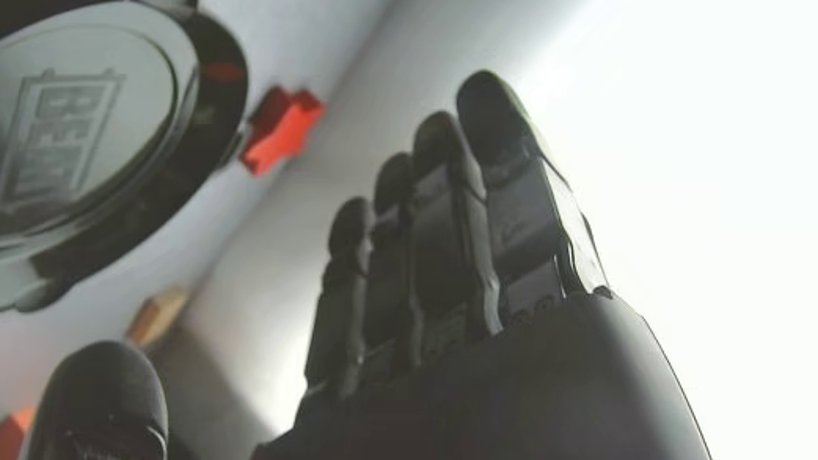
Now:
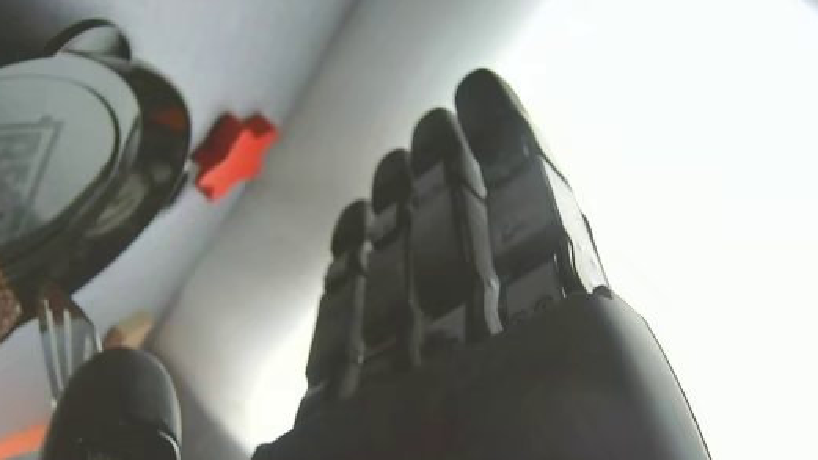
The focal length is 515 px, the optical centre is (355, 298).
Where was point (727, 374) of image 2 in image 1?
[767, 375]
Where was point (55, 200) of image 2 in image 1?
[114, 158]
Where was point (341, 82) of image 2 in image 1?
[388, 60]
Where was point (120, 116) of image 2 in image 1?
[178, 73]
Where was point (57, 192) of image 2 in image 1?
[116, 149]
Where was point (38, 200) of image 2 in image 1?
[98, 157]
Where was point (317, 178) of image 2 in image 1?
[358, 157]
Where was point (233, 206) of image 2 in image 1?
[273, 183]
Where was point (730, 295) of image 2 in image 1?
[776, 294]
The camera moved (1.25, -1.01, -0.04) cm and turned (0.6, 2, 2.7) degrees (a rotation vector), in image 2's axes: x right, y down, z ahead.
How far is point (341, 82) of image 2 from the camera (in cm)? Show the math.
In image 1: (388, 60)
Lens distortion: small
Without the rotation = (388, 60) rotated by (-0.6, -2, -2.7) degrees = (359, 66)
Parallax in x = 359 - 341 = 18 px
Pixels from centre = 359 - 355 = 4 px
Depth = (focal length * move right - pixels from centre * move ahead) / parallax = (515 * 1.25 - 4 * (-0.04)) / 18 = (643.75 - (-0.16)) / 18 = 643.91 / 18 = 35.8 cm
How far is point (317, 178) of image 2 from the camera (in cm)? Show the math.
In image 1: (358, 157)
Lens distortion: small
Without the rotation = (358, 157) rotated by (-0.6, -2, -2.7) degrees = (334, 163)
Parallax in x = 334 - 317 = 17 px
Pixels from centre = 334 - 355 = -21 px
Depth = (focal length * move right - pixels from centre * move ahead) / parallax = (515 * 1.25 - (-21) * (-0.04)) / 17 = (643.75 - 0.84) / 17 = 642.91 / 17 = 37.8 cm
